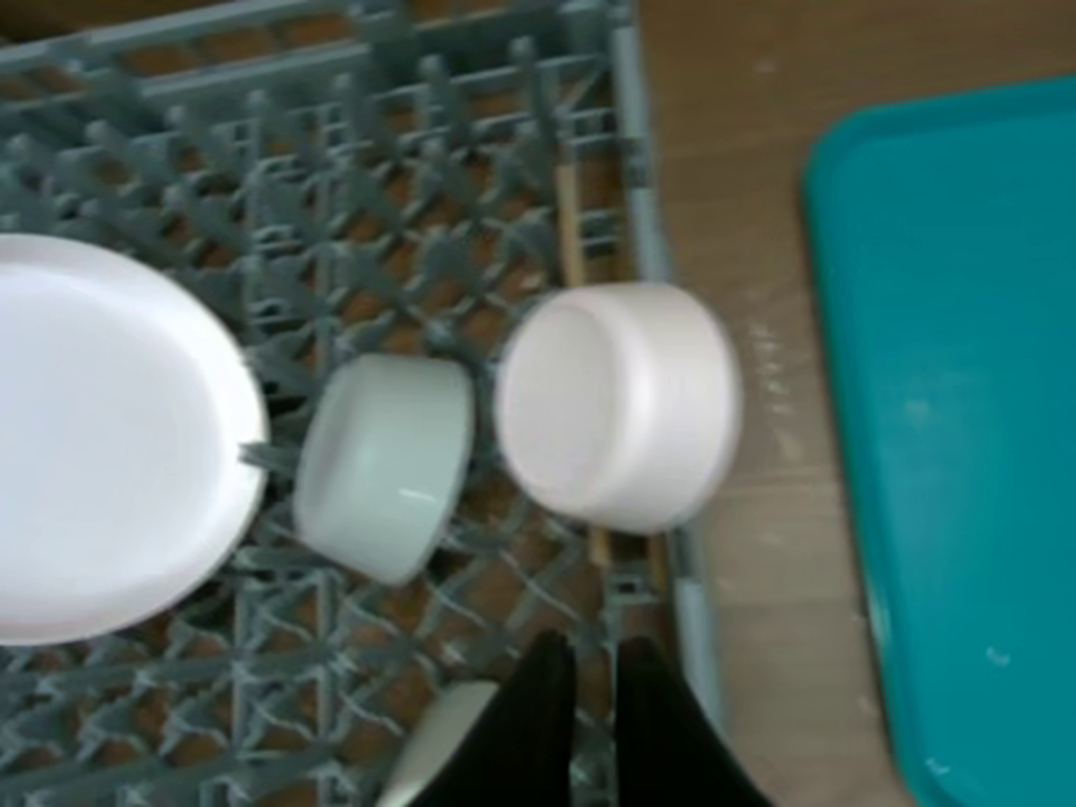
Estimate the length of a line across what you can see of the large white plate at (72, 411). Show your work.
Real span ≈ 18.5 cm
Opposite edges: (71, 243), (71, 639)
Span in the image = 639 - 243 = 396 px
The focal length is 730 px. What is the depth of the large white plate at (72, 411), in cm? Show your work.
Depth = focal length * real span / span in the image = 730 * 18.5 / 396 = 34.1 cm
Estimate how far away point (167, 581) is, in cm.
34.8
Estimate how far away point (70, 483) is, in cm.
34.3
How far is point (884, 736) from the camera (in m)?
0.379
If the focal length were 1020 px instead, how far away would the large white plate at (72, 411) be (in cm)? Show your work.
Depth = focal length * real span / span in the image = 1020 * 18.5 / 396 = 47.7 cm
